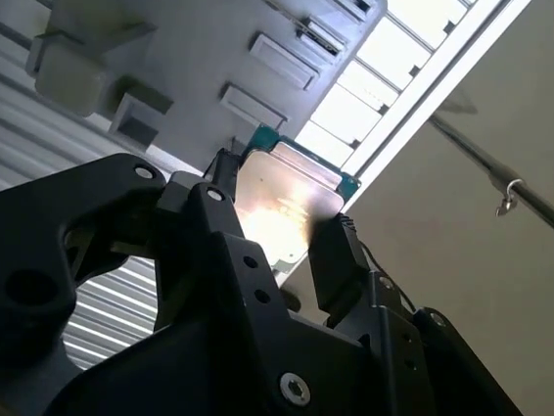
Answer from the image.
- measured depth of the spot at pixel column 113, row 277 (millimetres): 442
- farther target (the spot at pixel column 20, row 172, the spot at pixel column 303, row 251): spot at pixel column 20, row 172
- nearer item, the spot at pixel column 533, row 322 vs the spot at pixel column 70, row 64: spot at pixel column 70, row 64
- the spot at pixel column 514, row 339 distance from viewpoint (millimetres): 1734
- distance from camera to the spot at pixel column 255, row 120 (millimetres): 332
